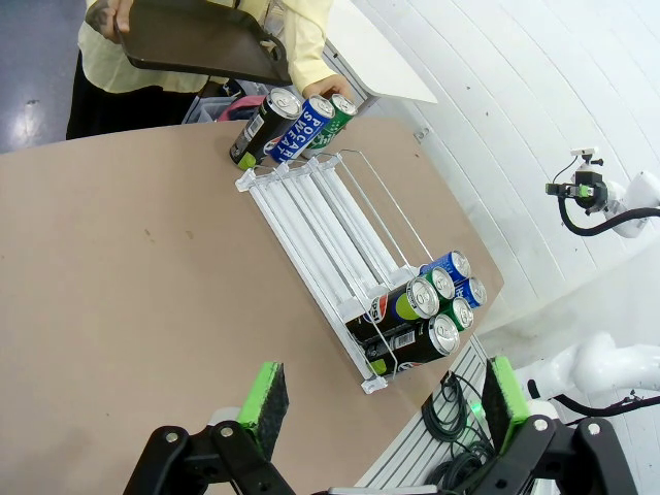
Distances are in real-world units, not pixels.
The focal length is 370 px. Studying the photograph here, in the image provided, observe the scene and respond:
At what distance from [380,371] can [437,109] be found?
1.81 metres

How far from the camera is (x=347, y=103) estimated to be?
619 mm

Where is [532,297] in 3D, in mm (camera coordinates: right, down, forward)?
(1148, 255, 1886)

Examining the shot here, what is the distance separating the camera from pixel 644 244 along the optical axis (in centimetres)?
137.9

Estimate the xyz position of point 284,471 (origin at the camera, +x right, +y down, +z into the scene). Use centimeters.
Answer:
(-5.5, 26.7, 39.9)

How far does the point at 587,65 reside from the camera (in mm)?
1376

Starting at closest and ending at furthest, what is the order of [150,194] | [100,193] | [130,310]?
1. [130,310]
2. [100,193]
3. [150,194]

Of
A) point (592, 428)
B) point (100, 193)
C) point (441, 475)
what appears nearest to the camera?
point (592, 428)

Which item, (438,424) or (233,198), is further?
(438,424)

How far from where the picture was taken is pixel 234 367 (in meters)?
0.43

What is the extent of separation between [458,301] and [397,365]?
0.13 m

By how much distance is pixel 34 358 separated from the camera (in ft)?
0.93

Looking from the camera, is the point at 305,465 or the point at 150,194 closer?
the point at 305,465

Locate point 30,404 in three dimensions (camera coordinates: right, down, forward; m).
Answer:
(-0.294, 0.150, 0.260)

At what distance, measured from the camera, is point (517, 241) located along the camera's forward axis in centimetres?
189.0

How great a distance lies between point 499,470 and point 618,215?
869mm

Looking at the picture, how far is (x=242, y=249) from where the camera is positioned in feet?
1.68

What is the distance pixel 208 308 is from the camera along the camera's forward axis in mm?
441

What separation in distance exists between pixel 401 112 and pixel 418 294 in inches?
74.35

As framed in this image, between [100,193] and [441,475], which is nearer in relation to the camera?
[100,193]

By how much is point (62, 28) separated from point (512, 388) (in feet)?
8.15

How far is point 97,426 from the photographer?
297mm

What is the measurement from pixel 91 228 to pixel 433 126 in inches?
77.70
